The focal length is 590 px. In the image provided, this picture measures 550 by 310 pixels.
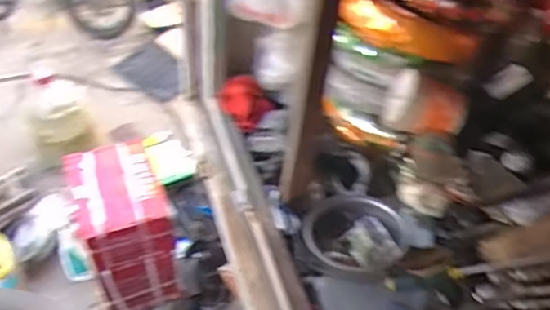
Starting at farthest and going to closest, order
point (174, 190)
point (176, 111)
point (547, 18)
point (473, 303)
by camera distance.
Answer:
point (176, 111) > point (174, 190) > point (547, 18) > point (473, 303)

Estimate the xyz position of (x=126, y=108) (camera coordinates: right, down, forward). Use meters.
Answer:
(-0.590, -0.183, 2.324)

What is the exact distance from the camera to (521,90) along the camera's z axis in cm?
122.9

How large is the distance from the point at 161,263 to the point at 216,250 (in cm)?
46.7

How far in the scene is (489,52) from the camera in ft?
4.160

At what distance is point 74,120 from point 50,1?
576 mm

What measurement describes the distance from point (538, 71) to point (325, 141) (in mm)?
495

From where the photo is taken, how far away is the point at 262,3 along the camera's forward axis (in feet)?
3.932

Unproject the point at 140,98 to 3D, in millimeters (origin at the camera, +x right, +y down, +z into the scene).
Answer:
(-534, -226, 2333)

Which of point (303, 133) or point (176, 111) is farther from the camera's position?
point (176, 111)

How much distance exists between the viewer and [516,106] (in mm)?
1219

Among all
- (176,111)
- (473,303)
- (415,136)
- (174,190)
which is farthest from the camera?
(176,111)

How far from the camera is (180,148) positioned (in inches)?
82.77

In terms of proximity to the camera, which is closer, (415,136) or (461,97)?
(415,136)

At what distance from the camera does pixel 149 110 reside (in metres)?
2.352

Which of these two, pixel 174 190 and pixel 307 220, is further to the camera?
pixel 174 190

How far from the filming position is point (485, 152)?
3.721 feet

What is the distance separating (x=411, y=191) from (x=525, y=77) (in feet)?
1.191

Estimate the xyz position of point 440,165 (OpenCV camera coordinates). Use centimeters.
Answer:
(30.0, 1.9, 106.1)

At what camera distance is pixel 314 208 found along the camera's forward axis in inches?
44.21

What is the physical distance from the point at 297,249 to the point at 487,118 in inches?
19.10

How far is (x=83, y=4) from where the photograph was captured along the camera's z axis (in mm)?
2218

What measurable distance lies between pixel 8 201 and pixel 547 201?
153.3 cm
